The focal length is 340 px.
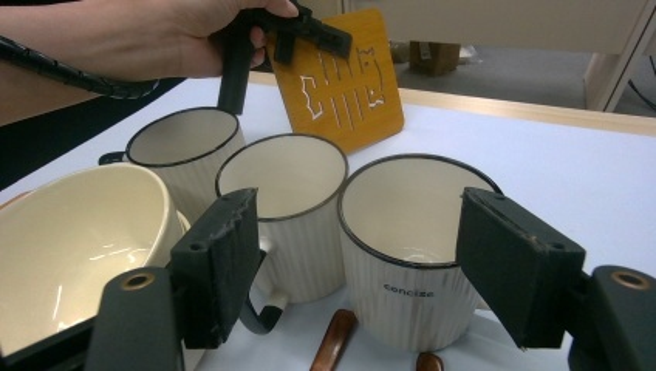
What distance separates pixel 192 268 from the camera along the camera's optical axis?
0.217 feet

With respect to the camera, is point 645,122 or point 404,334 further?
point 645,122

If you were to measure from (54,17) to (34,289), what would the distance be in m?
0.16

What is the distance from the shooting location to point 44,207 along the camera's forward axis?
20.1cm

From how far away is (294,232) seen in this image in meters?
0.19

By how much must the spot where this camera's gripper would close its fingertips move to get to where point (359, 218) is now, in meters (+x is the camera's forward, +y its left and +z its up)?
(0.108, -0.012, -0.015)

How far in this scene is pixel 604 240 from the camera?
26.3 cm

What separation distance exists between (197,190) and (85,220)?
7.1 cm

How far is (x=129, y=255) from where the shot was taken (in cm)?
22.8

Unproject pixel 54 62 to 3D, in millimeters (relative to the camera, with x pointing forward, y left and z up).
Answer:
(199, 163, 74)

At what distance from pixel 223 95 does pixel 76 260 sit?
0.17 meters

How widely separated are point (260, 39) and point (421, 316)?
255 millimetres

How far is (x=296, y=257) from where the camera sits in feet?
0.67

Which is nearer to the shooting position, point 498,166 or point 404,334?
point 404,334

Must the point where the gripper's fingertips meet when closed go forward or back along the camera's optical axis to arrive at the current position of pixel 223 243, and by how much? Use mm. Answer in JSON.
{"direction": "back", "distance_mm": 39}

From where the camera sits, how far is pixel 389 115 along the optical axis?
1.284ft

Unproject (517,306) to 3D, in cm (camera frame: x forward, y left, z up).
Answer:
(7.1, -4.0, -2.6)

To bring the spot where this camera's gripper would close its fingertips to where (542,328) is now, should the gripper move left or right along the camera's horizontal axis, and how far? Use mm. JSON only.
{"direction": "right", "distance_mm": 36}

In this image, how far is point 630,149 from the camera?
13.41 inches

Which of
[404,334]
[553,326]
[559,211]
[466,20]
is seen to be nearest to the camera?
[553,326]

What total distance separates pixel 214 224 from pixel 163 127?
0.25m

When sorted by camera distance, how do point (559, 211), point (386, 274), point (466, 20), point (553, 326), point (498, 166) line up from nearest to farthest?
point (553, 326), point (386, 274), point (559, 211), point (498, 166), point (466, 20)

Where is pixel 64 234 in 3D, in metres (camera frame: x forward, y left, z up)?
(0.210, 0.167, -0.031)

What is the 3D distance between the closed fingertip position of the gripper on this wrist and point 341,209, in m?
0.07

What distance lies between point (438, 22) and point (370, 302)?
1642 mm

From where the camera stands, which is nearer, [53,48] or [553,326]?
[553,326]

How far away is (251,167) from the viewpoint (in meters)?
0.25
